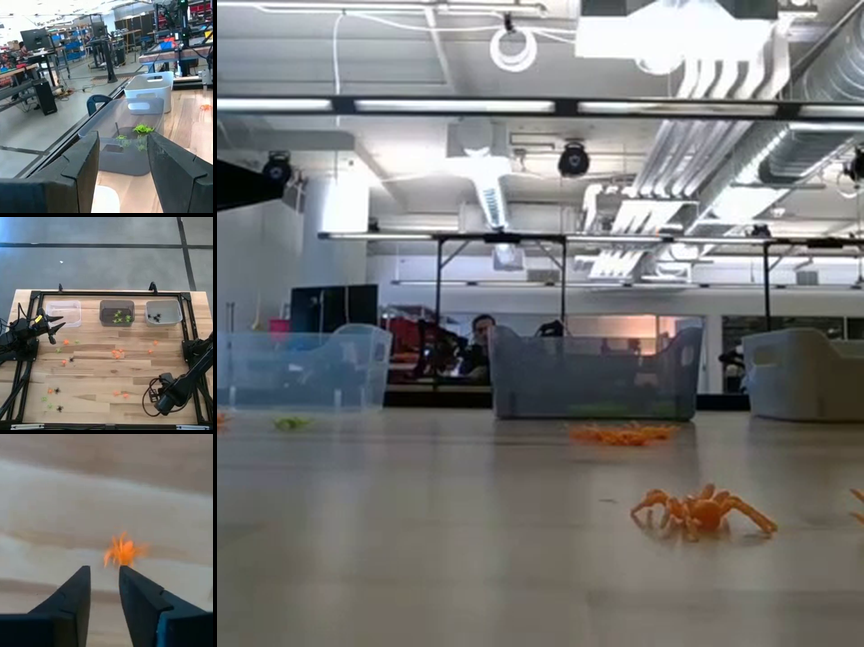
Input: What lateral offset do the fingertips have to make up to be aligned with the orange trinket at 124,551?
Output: 18 mm to the right, more or less.
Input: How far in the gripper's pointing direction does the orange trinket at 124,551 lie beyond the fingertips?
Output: 43 mm more.
